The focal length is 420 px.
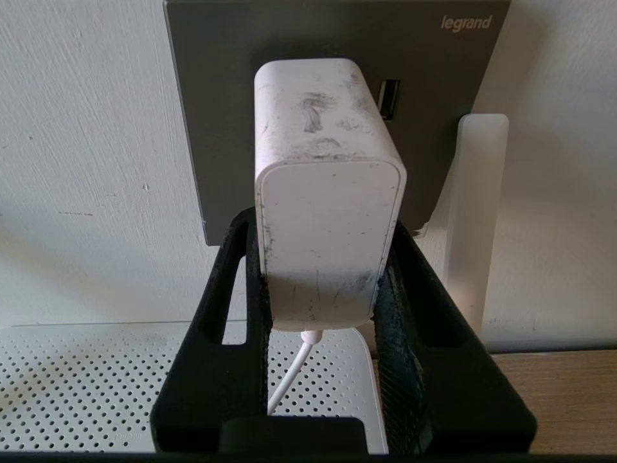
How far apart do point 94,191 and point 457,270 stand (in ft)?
0.459

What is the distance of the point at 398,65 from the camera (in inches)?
4.84

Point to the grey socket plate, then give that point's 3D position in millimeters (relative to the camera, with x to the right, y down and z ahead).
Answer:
[215,97], at (-28, -40, 124)

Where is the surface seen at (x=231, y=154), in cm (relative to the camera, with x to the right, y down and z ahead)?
(-2.6, -2.6, 13.9)

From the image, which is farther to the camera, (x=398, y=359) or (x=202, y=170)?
(x=202, y=170)

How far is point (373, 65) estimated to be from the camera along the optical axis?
122 millimetres

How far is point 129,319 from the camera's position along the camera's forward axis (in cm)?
22.3

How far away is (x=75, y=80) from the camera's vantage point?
0.414 feet

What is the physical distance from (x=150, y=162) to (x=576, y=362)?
25.1 centimetres

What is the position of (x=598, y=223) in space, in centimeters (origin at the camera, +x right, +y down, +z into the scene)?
(13.4, -0.4, 20.1)

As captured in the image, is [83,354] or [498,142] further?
[83,354]

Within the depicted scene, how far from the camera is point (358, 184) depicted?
0.289 ft

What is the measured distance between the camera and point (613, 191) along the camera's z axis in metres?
0.187

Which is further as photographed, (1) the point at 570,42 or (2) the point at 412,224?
(2) the point at 412,224

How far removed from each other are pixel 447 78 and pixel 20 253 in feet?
0.623

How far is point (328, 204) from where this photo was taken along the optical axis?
90 mm

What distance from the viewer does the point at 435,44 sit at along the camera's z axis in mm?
119
